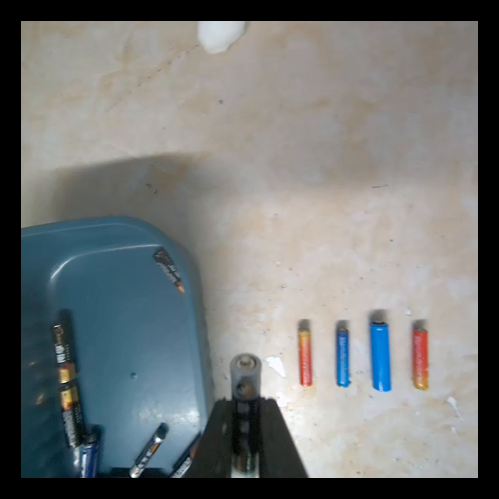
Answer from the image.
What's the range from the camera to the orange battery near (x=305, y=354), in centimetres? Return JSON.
{"value_cm": 21.9}
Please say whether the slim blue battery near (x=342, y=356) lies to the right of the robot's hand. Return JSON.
{"value": true}
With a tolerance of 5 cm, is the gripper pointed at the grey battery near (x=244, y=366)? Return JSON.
{"value": true}
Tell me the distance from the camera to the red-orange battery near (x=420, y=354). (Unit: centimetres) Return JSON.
{"value_cm": 21.2}
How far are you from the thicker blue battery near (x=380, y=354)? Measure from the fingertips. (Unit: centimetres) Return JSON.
{"value_cm": 16.3}
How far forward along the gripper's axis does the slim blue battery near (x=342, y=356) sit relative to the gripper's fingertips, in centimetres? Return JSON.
{"value_cm": 10.0}
